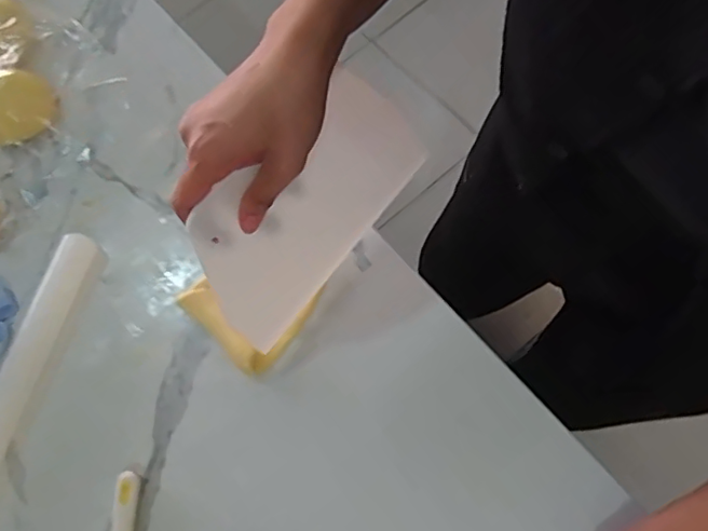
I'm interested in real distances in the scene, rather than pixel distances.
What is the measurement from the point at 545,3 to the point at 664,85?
0.206 ft

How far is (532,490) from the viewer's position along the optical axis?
1.433ft

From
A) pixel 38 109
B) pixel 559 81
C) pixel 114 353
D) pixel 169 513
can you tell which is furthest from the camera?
pixel 38 109

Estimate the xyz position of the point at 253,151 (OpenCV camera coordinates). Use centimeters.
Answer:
(-5.5, -6.2, 33.0)

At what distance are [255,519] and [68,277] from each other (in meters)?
0.23

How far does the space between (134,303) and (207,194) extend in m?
0.19

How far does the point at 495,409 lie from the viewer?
0.47 m

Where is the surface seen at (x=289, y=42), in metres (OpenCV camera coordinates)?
(-0.034, -0.117, 0.320)

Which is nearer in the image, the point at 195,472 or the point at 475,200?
the point at 195,472

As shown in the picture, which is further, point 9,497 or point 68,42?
point 68,42

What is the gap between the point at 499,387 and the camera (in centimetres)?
47.2

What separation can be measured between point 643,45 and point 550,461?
1.017ft

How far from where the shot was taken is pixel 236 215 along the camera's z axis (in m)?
0.36

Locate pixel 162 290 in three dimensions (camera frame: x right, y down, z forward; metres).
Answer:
(-0.155, 0.020, 0.493)

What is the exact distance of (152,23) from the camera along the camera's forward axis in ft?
1.87

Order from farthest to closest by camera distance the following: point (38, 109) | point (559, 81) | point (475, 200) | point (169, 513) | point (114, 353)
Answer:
point (475, 200) → point (38, 109) → point (114, 353) → point (169, 513) → point (559, 81)

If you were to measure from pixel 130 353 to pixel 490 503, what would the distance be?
0.29 meters

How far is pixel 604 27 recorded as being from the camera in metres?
0.24

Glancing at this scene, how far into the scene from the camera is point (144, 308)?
0.49 metres

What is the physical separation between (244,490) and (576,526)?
0.23m

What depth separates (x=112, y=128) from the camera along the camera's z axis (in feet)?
1.72

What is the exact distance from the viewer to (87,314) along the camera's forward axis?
47.6cm

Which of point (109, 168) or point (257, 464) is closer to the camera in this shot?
point (257, 464)
